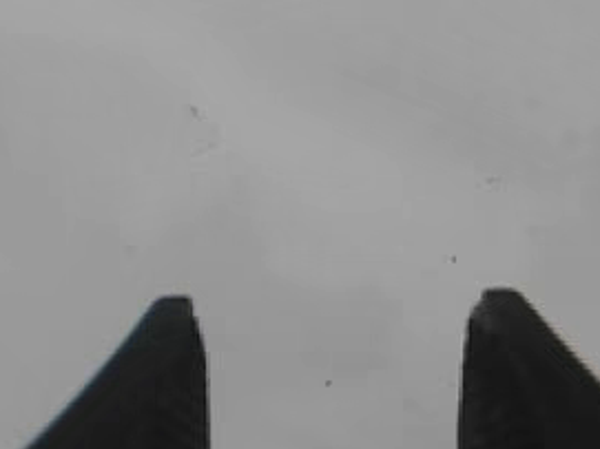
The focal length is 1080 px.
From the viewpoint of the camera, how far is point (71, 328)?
317mm

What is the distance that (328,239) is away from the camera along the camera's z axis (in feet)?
0.975

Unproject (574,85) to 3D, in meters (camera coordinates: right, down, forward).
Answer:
(0.070, -0.035, 0.273)

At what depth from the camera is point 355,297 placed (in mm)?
302

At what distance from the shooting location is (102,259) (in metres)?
0.308

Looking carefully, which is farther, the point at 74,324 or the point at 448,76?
the point at 74,324

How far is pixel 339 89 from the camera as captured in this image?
0.923 ft

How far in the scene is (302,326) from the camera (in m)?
0.307

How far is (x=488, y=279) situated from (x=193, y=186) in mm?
84

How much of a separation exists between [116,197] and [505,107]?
0.356 ft

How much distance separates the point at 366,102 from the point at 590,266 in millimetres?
74

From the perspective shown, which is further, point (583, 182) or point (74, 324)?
point (74, 324)

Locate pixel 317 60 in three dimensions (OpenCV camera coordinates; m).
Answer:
(0.005, -0.042, 0.279)

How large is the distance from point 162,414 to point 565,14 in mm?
201

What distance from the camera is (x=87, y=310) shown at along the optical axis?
31.5 centimetres

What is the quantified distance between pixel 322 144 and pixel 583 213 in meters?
0.071

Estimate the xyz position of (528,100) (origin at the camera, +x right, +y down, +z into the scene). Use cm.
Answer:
(5.9, -3.2, 27.6)

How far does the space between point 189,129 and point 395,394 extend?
94 millimetres

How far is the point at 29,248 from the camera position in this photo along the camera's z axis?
310mm

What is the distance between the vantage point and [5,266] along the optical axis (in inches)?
12.32

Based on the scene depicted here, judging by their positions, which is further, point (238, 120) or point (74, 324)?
point (74, 324)
